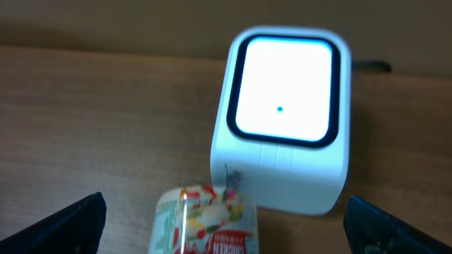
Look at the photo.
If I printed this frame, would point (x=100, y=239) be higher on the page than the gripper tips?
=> No.
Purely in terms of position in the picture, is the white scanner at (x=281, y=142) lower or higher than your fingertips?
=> In the picture, the white scanner at (x=281, y=142) appears higher than the fingertips.
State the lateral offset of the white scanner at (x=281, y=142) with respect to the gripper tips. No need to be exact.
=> The left-right offset of the white scanner with respect to the end effector is 4 cm to the right.
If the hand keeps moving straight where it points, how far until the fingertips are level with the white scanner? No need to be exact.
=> Along the gripper's pointing direction, the white scanner lies ahead of the fingertips by 7 cm.
